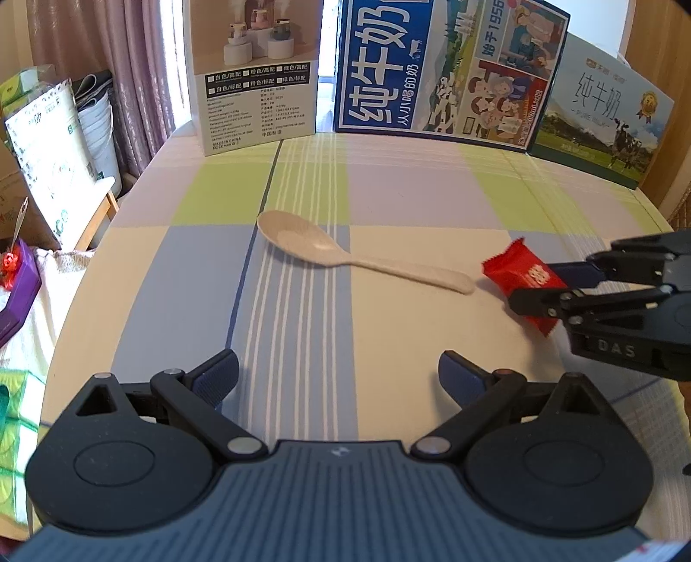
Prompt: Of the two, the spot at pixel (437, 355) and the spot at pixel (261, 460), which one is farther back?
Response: The spot at pixel (437, 355)

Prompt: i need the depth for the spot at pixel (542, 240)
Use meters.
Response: 0.253 metres

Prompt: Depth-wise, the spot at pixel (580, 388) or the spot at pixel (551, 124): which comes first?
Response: The spot at pixel (580, 388)

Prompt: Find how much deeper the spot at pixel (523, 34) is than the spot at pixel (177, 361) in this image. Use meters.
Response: 0.084 metres

